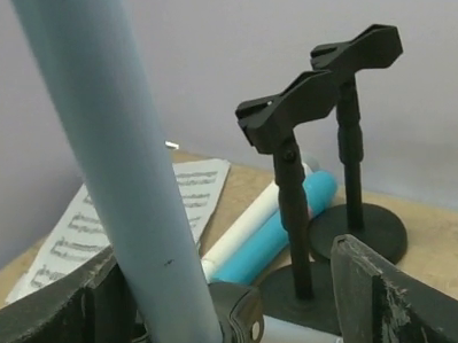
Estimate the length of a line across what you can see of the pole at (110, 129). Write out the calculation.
Actual span ≈ 1.7 cm
Endpoints: (71, 145), (155, 113)
Apparent span = sqrt((155 - 71)^2 + (145 - 113)^2) = 90 px
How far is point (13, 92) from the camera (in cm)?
64.6
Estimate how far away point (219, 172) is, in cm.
72.3
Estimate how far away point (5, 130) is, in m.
0.647
